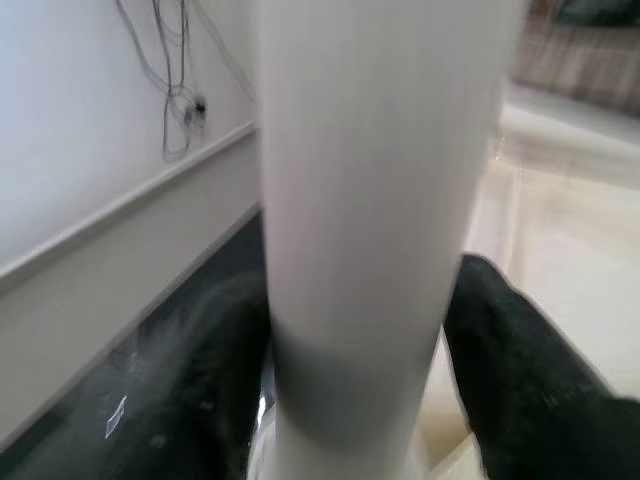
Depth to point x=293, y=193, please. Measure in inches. 2.4
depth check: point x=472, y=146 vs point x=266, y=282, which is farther point x=266, y=282
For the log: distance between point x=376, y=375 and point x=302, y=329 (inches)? 0.6
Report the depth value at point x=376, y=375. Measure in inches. 2.8
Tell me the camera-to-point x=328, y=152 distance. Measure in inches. 2.3
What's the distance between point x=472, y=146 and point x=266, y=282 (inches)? 1.8
